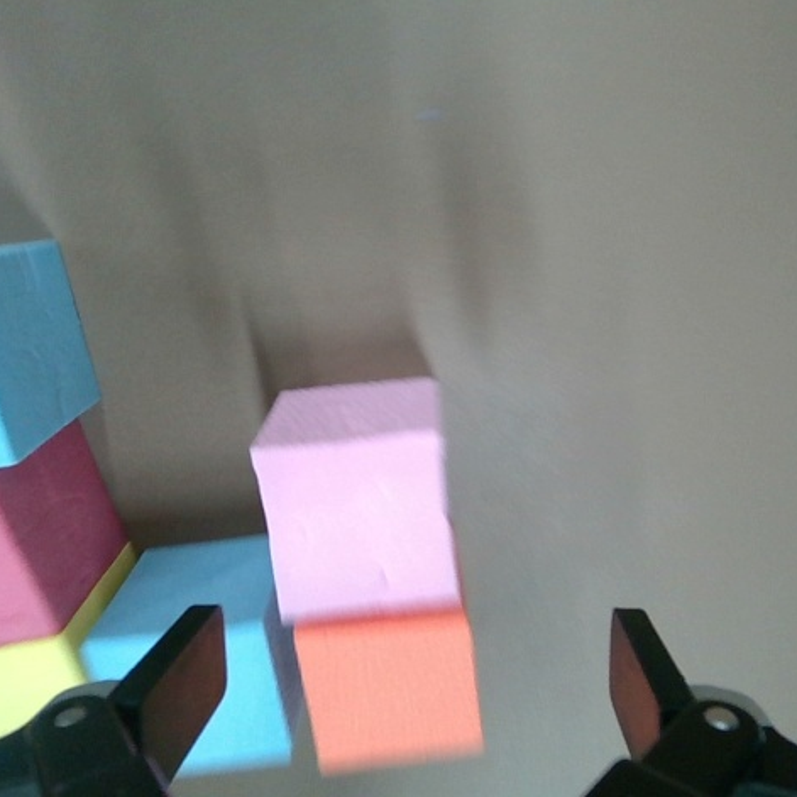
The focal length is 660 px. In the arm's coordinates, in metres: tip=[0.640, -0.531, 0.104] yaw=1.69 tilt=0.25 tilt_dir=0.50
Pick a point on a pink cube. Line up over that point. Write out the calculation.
Pink cube: at (357, 493)
Going straight down, the gripper lands at: (413, 565)
Offset right in the image ≈ -0.015 m
Offset up in the image ≈ 0.025 m
Image right, in the arm's axes = (cos(yaw), sin(yaw)) = (cos(1.69), sin(1.69)) = (-0.119, 0.993)
Image up, in the arm's axes = (-sin(yaw), cos(yaw)) = (-0.993, -0.119)
Move = offset right * image right + offset up * image up = -0.015 * (-0.119, 0.993) + 0.025 * (-0.993, -0.119) = (-0.023, -0.018) m
Goal = tip + move = (0.640, -0.531) + (-0.023, -0.018) = (0.617, -0.549) m
Distance to move = sqrt((-0.023)^2 + (-0.018)^2) = 0.029 m
Lined up to begin with (within 0.02 m)? 0.029 >= 0.02, so no
